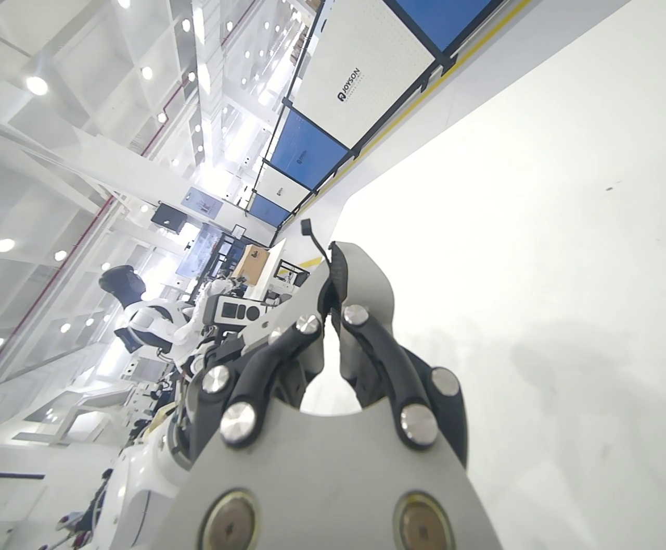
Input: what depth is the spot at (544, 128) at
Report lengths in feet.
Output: 0.8 feet from the camera.
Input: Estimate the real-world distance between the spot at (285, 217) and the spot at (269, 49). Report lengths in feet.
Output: That's roughly 10.6 feet.
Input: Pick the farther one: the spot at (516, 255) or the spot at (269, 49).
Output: My answer is the spot at (269, 49).
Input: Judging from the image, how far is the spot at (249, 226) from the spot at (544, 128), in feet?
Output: Roughly 15.9 feet in a straight line.
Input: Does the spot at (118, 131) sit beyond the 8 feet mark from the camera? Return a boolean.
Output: true
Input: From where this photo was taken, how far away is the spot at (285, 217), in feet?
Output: 15.4 feet or so.
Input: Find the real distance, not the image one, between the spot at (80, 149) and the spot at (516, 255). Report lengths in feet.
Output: Roughly 16.0 feet.
